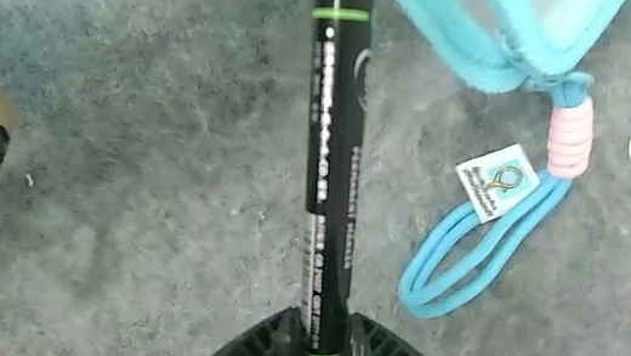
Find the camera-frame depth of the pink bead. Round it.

approximately 20 cm

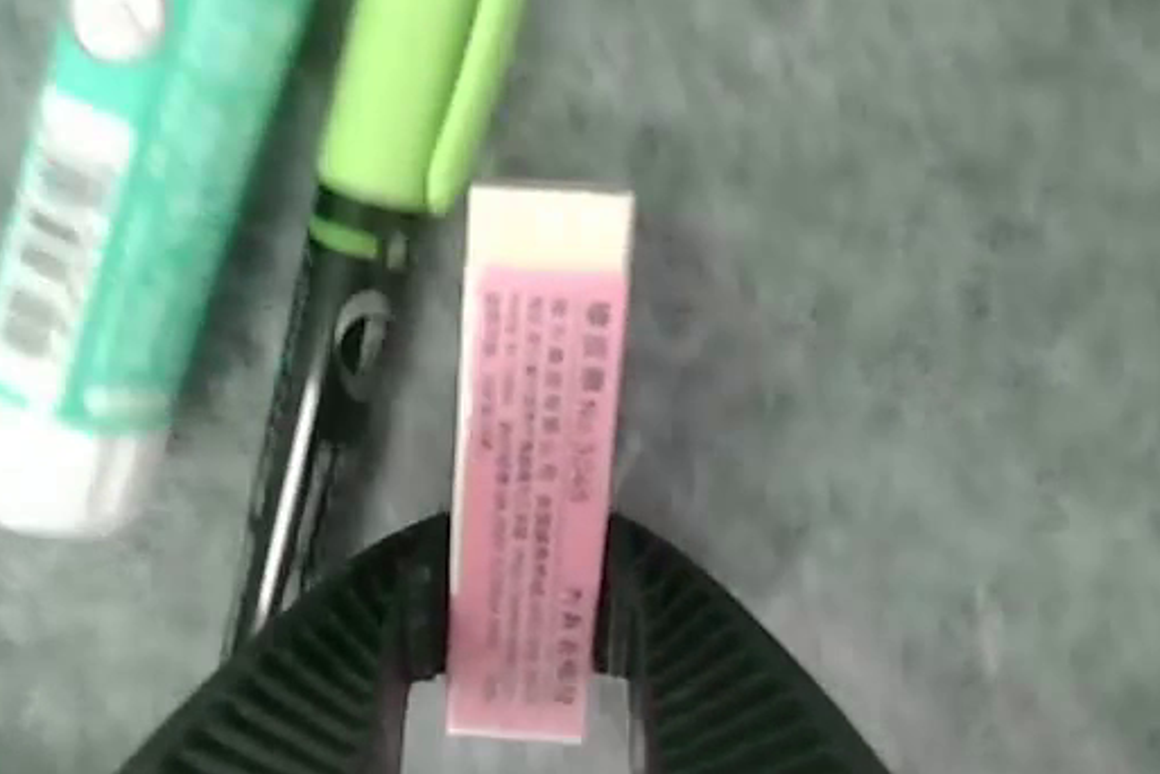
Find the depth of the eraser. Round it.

approximately 10 cm

